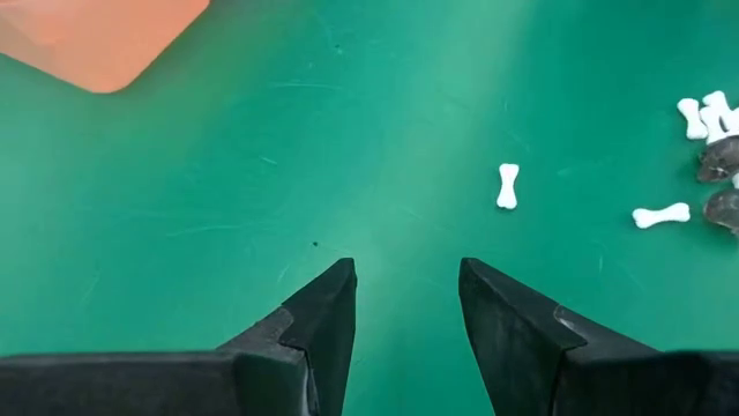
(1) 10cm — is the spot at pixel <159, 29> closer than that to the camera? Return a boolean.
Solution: False
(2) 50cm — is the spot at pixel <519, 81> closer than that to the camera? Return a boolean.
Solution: True
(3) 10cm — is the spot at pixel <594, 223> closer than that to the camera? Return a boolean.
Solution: False
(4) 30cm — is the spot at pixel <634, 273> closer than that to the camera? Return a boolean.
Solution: True
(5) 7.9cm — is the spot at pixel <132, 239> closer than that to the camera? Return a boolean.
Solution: False
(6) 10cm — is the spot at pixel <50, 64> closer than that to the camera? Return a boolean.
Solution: False
